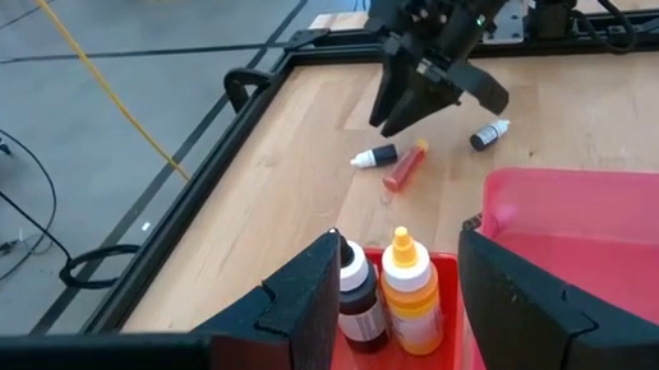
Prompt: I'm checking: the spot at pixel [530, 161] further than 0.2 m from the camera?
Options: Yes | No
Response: Yes

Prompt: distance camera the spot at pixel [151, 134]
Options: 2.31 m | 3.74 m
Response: 2.31 m

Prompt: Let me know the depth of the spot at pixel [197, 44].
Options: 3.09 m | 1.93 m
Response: 3.09 m

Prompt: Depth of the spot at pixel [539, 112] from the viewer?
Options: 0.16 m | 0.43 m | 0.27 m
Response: 0.43 m

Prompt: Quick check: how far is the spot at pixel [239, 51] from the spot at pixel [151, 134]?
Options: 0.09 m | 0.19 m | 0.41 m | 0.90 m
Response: 0.90 m

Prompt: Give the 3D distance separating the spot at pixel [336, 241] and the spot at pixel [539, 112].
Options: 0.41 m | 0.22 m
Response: 0.41 m

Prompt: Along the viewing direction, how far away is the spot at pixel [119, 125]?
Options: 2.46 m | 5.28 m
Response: 2.46 m

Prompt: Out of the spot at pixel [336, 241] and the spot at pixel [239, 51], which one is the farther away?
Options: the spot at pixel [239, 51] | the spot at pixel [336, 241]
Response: the spot at pixel [239, 51]

